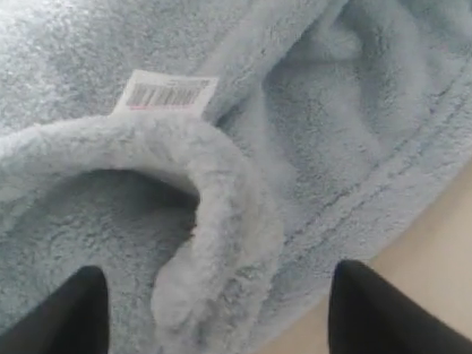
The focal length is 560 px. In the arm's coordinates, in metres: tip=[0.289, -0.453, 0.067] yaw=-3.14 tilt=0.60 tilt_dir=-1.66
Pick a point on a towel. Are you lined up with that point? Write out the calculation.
Towel: pixel (369, 58)
Spot straight below the gripper: (221, 327)
Offset right in the image ≈ 0.061 m
Offset up in the image ≈ 0.101 m
Image right, in the arm's axes = (cos(yaw), sin(yaw)) = (cos(-3.14), sin(-3.14)) = (-1.000, -0.002)
Image up, in the arm's axes = (-sin(yaw), cos(yaw)) = (0.002, -1.000)
Move = offset right * image right + offset up * image up = 0.061 * (-1.000, -0.002) + 0.101 * (0.002, -1.000) = (-0.061, -0.101) m
Target = tip + move = (0.289, -0.453) + (-0.061, -0.101) = (0.228, -0.554) m
Length of the move = sqrt((-0.061)^2 + (-0.101)^2) = 0.118 m
Lined up (within 0.02 m)? 0.118 >= 0.02, so no
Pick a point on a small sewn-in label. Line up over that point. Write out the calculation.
Small sewn-in label: pixel (149, 92)
Spot straight below the gripper: (221, 327)
Offset right in the image ≈ -0.022 m
Offset up in the image ≈ 0.078 m
Image right, in the arm's axes = (cos(yaw), sin(yaw)) = (cos(-3.14), sin(-3.14)) = (-1.000, -0.002)
Image up, in the arm's axes = (-sin(yaw), cos(yaw)) = (0.002, -1.000)
Move = offset right * image right + offset up * image up = -0.022 * (-1.000, -0.002) + 0.078 * (0.002, -1.000) = (0.022, -0.078) m
Target = tip + move = (0.289, -0.453) + (0.022, -0.078) = (0.311, -0.531) m
Length of the move = sqrt(0.022^2 + (-0.078)^2) = 0.081 m
Lined up already (within 0.02 m)? 0.081 >= 0.02, so no
